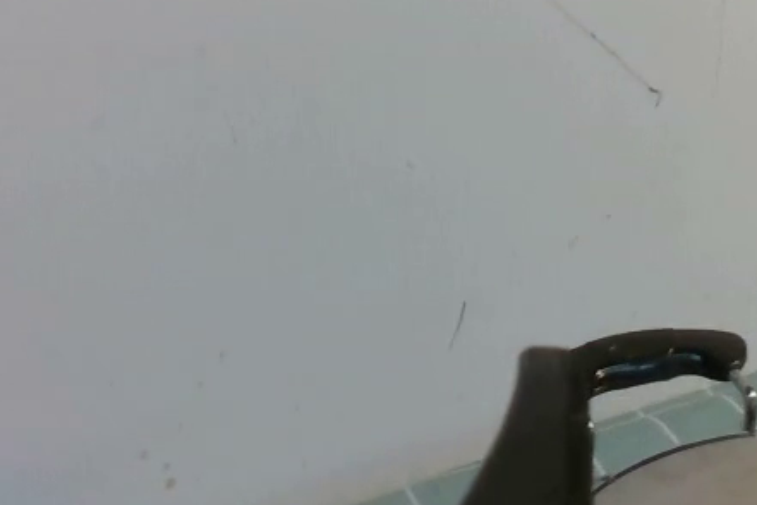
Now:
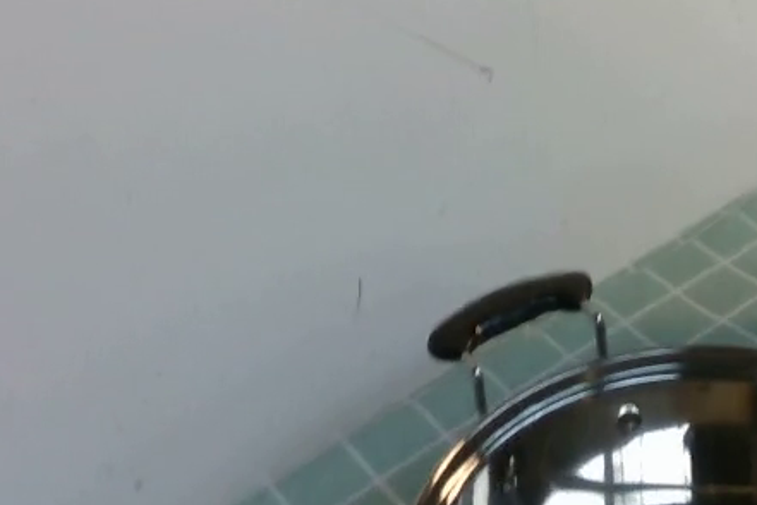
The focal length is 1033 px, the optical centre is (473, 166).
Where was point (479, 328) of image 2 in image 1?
[602, 373]
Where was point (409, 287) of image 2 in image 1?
[517, 326]
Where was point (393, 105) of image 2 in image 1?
[542, 107]
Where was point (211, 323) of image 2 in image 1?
[289, 310]
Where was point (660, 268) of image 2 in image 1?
out of view
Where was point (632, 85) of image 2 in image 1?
out of view
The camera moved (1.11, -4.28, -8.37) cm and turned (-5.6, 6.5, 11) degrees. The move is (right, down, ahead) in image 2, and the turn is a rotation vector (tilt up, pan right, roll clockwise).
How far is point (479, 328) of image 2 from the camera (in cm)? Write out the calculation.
Match in image 1: (602, 373)
Lens distortion: small
With the camera's turn undone = (602, 373) rotated by (5.6, -6.5, -11) degrees = (510, 252)
Parallax in y = 252 - 328 = -76 px
Pixels from centre = 252 - 166 = 86 px
Depth = (focal length * move down - pixels from centre * move ahead) / parallax = (1033 * (-4.28) - 86 * (-8.37)) / (-76) = (-4421.24 - (-719.82)) / (-76) = -3701.42 / (-76) = 48.7 cm
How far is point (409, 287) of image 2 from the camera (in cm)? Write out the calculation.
Match in image 1: (517, 326)
Lens distortion: small
With the camera's turn undone = (517, 326) rotated by (5.6, -6.5, -11) degrees = (420, 224)
Parallax in y = 224 - 287 = -63 px
Pixels from centre = 224 - 166 = 58 px
Depth = (focal length * move down - pixels from centre * move ahead) / parallax = (1033 * (-4.28) - 58 * (-8.37)) / (-63) = (-4421.24 - (-485.46)) / (-63) = -3935.78 / (-63) = 62.5 cm
